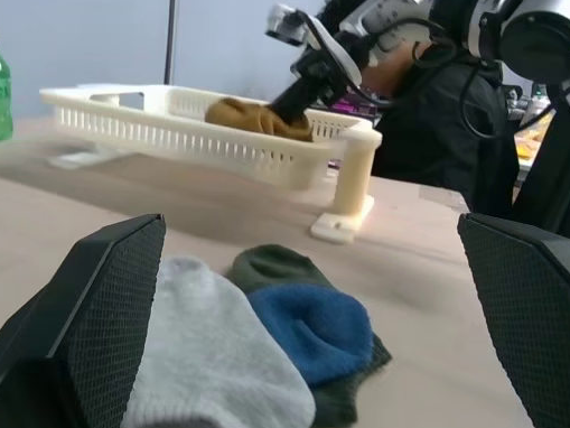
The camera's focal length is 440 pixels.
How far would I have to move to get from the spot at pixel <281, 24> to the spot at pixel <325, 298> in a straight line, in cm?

~30 cm

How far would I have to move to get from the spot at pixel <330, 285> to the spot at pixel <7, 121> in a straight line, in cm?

~56 cm

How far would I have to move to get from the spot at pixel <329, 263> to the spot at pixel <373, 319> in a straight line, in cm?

~9 cm

